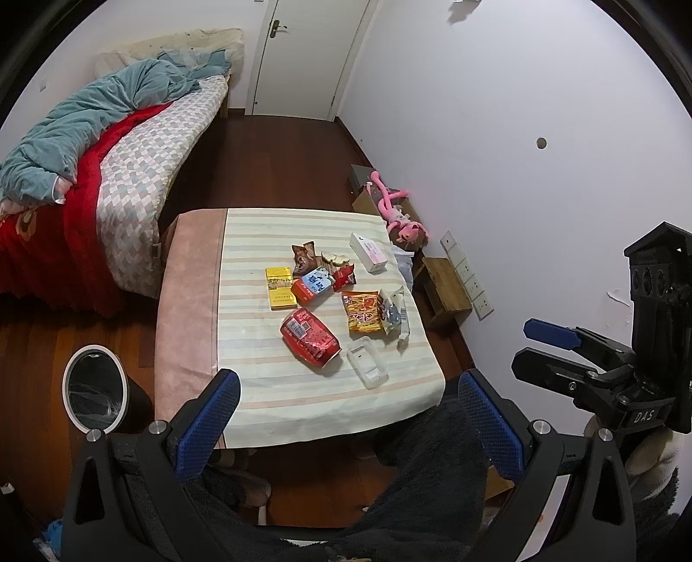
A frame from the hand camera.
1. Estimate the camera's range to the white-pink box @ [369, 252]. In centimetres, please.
Around 65.9 centimetres.
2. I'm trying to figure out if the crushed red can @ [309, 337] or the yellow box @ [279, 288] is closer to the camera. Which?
The crushed red can.
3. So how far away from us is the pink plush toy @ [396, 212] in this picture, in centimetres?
Around 127.1 centimetres.
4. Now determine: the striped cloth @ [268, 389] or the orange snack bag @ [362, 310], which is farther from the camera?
The orange snack bag.
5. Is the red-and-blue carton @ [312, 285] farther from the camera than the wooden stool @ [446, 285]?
No.
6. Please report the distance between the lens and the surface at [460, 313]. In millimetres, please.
Around 1141 millimetres.
